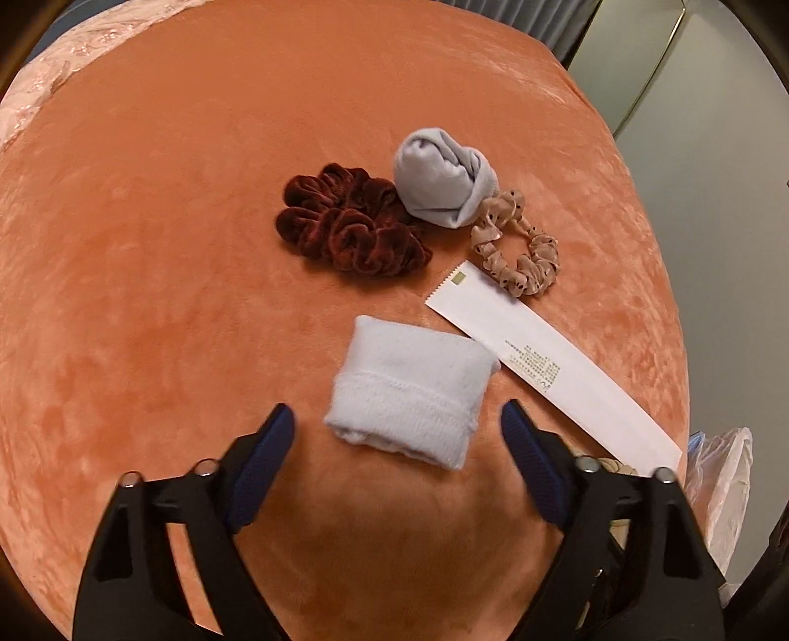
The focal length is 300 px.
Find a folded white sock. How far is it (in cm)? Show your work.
Pixel: (409, 389)
Endpoints: (339, 371), (480, 410)
Apparent size = sqrt((480 - 339)^2 + (410 - 371)^2) = 146 px
Physical size ≈ 5.9 cm
Depth = focal length * physical size / apparent size = 300 * 5.9 / 146 = 12.1 cm
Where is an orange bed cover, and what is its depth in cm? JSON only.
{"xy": [149, 296], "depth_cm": 13.4}
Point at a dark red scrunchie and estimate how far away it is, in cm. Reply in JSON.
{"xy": [344, 227], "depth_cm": 14.3}
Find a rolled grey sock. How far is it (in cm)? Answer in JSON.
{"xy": [439, 181], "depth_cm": 14.1}
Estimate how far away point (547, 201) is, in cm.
22.6
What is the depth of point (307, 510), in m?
0.116
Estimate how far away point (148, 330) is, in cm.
12.7
